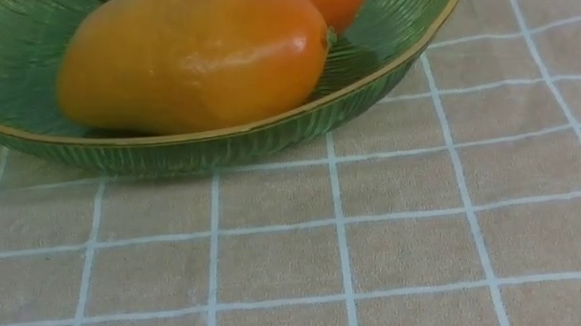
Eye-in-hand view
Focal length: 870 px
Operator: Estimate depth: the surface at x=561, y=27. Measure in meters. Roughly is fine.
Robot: Around 0.42 m.
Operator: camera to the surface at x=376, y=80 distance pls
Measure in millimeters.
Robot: Around 329 mm.
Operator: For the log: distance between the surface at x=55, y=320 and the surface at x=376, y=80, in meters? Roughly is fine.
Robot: Around 0.15 m.
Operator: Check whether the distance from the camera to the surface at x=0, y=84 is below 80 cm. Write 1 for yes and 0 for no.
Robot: 1
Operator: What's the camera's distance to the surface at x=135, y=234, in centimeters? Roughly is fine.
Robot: Around 33 cm.
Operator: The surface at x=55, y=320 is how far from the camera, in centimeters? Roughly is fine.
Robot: Around 30 cm.
